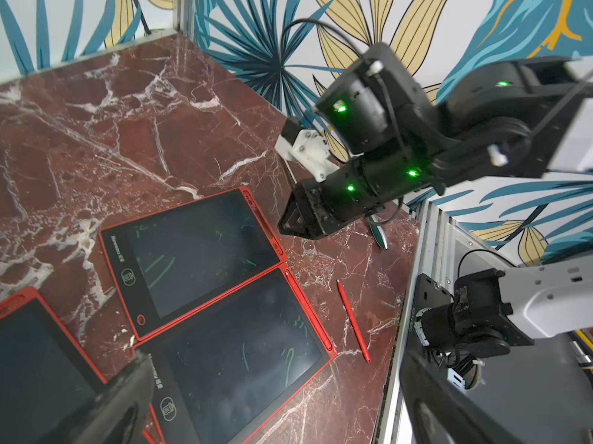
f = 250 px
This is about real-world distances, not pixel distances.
**Please give distance of the point at 72,426 from the point at 497,399.**
587 mm

**What's the camera depth reading for the point at 534,72?**
198 mm

**Say the depth of the point at 345,264.**
448 mm

**What's the distance to the point at 497,399 from the camera position?**
441 mm

